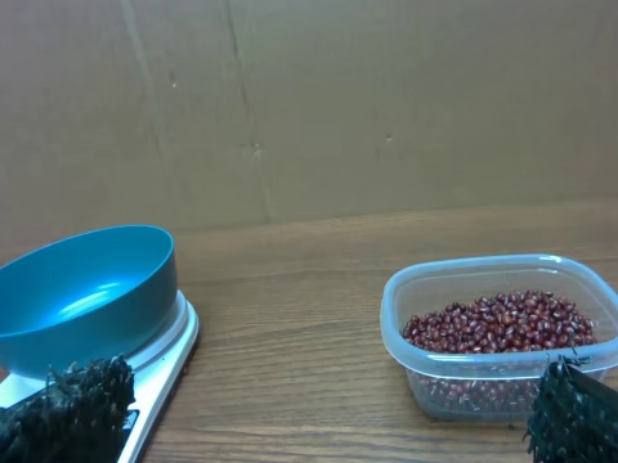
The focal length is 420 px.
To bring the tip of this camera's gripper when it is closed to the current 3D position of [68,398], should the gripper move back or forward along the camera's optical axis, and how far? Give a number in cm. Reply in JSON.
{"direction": "back", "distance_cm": 1.9}

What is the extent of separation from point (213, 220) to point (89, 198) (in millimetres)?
201

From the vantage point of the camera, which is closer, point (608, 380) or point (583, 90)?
point (608, 380)

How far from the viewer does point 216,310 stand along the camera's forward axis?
0.461 metres

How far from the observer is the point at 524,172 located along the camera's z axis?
0.569m

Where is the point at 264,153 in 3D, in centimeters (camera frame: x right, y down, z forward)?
(-6.4, -11.3, 61.5)

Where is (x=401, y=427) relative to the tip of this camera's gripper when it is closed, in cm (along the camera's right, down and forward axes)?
(5.9, 10.4, 19.6)

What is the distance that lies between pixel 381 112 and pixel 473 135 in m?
0.130

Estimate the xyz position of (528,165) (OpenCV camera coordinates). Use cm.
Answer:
(30.8, -9.3, 56.4)

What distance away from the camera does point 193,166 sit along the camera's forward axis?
0.638 meters

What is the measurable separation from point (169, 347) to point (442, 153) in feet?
1.396

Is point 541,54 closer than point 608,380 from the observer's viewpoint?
No

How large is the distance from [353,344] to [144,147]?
446 mm

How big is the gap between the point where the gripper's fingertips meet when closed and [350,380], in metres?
0.261

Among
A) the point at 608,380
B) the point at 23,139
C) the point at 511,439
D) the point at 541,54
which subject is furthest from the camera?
the point at 23,139

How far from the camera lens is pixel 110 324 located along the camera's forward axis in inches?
12.49

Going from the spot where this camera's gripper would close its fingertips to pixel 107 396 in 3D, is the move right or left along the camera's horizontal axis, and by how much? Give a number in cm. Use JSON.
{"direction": "left", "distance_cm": 4.7}

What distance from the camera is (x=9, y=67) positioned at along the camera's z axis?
0.613 metres

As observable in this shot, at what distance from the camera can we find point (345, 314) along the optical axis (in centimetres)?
41.8

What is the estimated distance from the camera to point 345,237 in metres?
0.570

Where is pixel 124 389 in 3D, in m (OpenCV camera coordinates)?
(-0.041, 0.035, 0.096)

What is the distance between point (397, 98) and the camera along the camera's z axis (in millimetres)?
555

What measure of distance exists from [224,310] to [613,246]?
438 millimetres

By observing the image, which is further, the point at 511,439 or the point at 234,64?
the point at 234,64

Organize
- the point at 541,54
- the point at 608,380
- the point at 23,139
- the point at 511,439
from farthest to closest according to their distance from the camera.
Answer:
1. the point at 23,139
2. the point at 541,54
3. the point at 608,380
4. the point at 511,439

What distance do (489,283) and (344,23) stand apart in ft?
1.237

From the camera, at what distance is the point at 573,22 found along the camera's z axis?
0.483m
